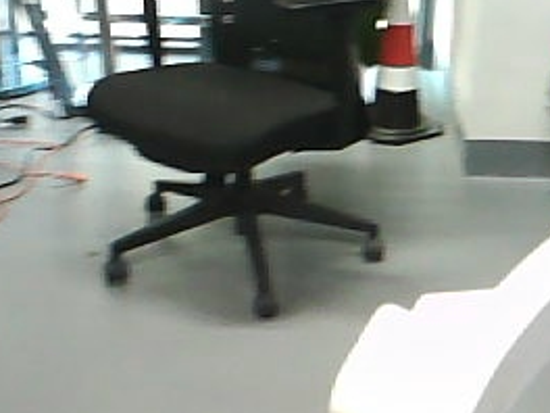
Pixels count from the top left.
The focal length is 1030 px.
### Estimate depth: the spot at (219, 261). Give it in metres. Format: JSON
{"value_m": 2.49}

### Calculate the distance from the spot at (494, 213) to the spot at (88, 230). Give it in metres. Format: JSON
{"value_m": 1.04}

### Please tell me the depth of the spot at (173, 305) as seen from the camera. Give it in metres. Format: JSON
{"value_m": 2.29}

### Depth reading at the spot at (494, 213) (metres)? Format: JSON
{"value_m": 2.71}

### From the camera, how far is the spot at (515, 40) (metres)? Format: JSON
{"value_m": 2.76}

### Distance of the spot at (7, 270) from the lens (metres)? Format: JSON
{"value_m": 2.47}

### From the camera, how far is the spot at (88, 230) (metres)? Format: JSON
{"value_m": 2.66}

